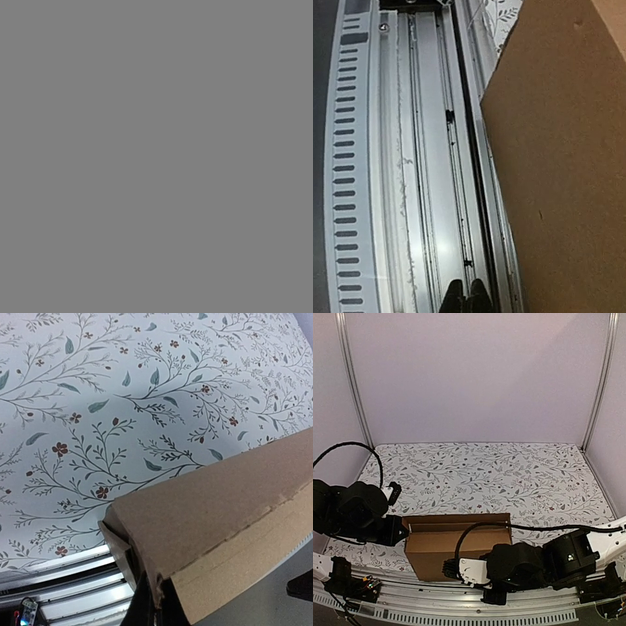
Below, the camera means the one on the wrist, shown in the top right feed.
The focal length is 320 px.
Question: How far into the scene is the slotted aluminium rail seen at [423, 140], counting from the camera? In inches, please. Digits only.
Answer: 10.7

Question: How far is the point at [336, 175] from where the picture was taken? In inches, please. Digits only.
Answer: 9.8

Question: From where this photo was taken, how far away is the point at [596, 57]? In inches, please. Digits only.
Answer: 4.5

